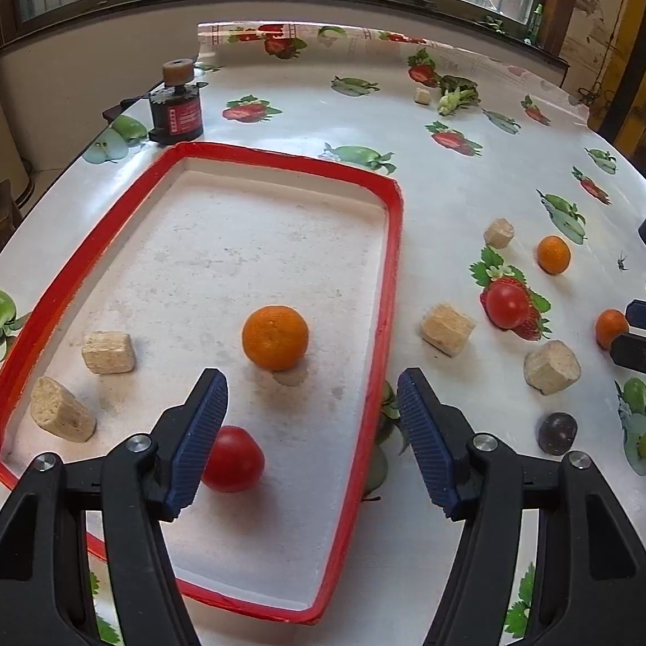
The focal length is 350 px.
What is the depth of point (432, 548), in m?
0.134
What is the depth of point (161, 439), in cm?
7.6
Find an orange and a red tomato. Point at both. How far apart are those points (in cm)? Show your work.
Orange: pixel (274, 333), depth ≈ 17.3 cm
Red tomato: pixel (233, 467), depth ≈ 13.3 cm
Offset in the image plane ≈ 5.7 cm
Depth offset = 17.3 - 13.3 = 4.0 cm
Total distance = sqrt(offset in the image plane^2 + depth offset^2) = sqrt(5.7^2 + 4.0^2) = 7.0 cm
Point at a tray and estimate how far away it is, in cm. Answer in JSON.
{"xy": [221, 232], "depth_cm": 25.4}
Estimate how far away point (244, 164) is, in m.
0.290
